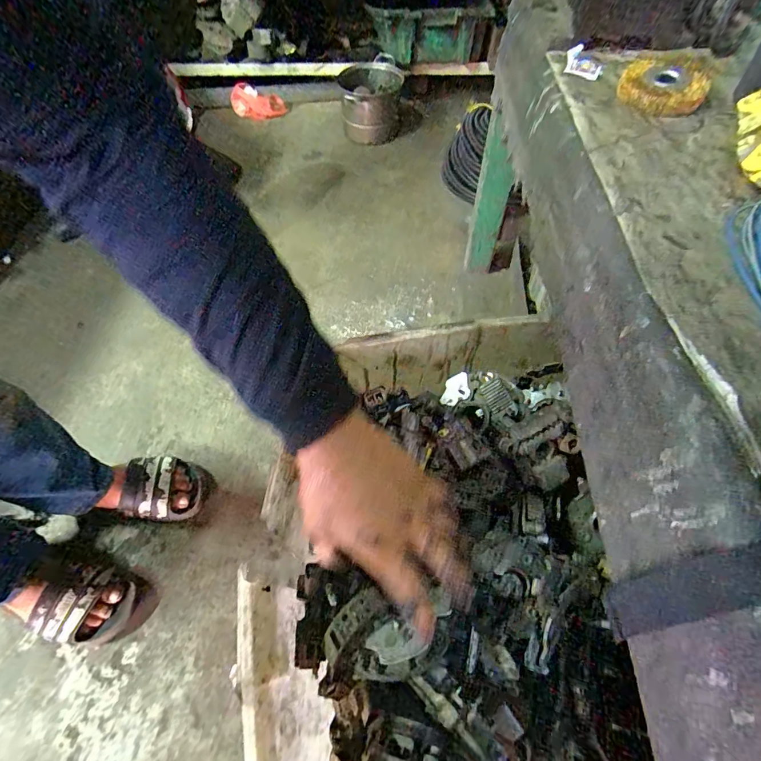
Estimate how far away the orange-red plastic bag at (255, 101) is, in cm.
157.4
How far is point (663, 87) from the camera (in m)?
0.494
